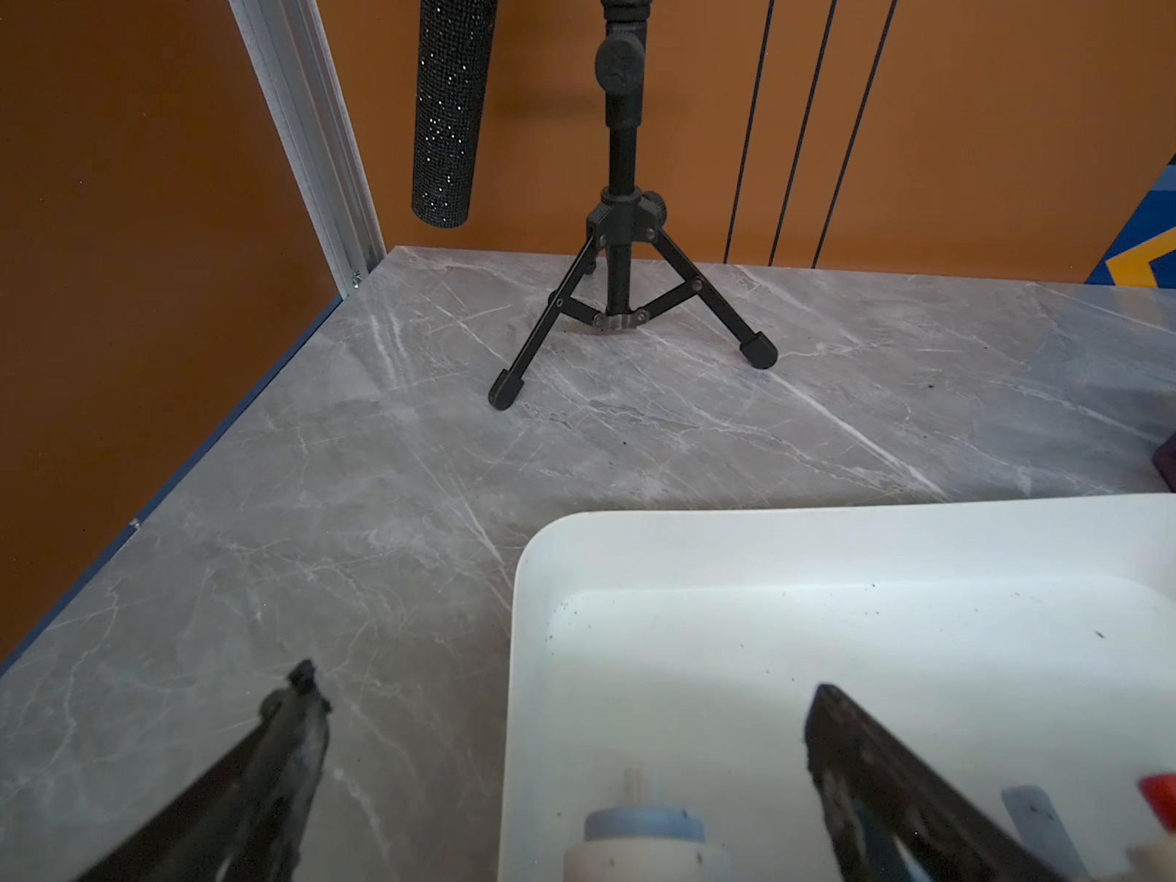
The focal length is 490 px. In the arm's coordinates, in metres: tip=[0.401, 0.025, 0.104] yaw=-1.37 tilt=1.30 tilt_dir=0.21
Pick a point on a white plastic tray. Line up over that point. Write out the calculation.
White plastic tray: pixel (1063, 644)
Where the gripper would land: (578, 828)
Error right in the picture: about 0.185 m
Error up in the picture: about 0.050 m
Picture right, in the arm's axes = (cos(yaw), sin(yaw)) = (cos(-1.37), sin(-1.37)) = (0.199, -0.980)
Picture up, in the arm's axes = (-sin(yaw), cos(yaw)) = (0.980, 0.199)
Move = error right * picture right + error up * picture up = 0.185 * (0.199, -0.980) + 0.050 * (0.980, 0.199) = (0.086, -0.171) m
New position = tip + move = (0.401, 0.025) + (0.086, -0.171) = (0.487, -0.146) m
Distance to move = sqrt(0.086^2 + (-0.171)^2) = 0.191 m
Lined up to begin with (within 0.02 m)? 0.191 >= 0.02, so no
